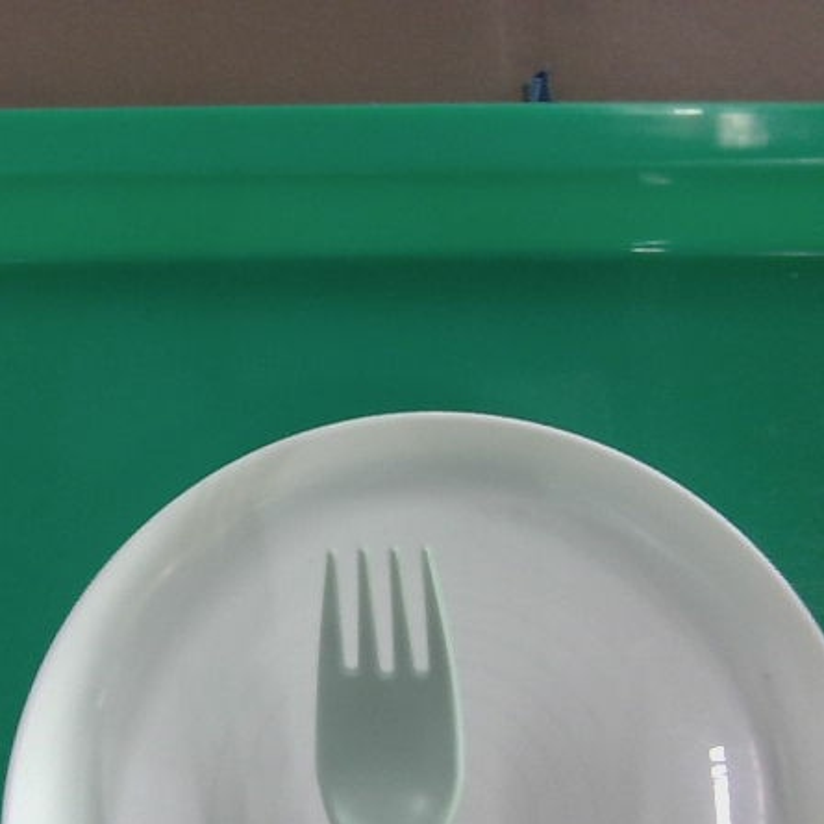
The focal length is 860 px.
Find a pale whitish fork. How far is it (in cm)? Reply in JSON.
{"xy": [387, 723], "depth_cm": 15.4}
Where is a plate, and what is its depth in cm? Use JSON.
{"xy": [663, 726], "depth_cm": 19.6}
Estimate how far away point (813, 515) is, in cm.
20.2
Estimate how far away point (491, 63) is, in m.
0.211
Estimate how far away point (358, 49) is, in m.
0.212
